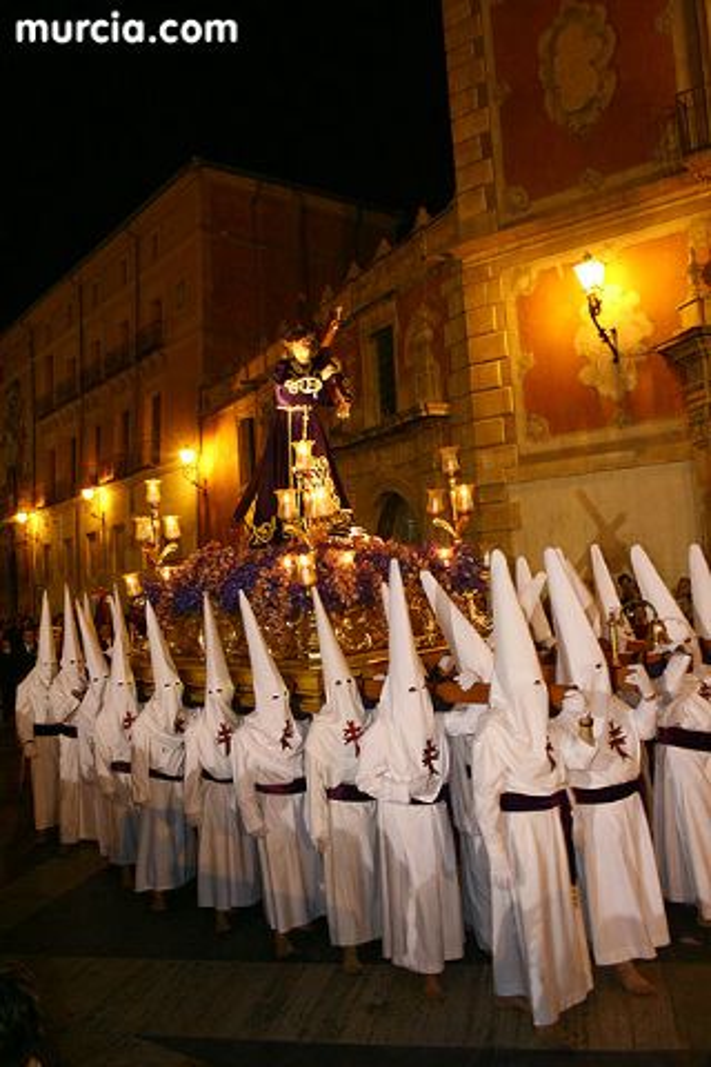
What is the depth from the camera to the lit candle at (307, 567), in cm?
625.4
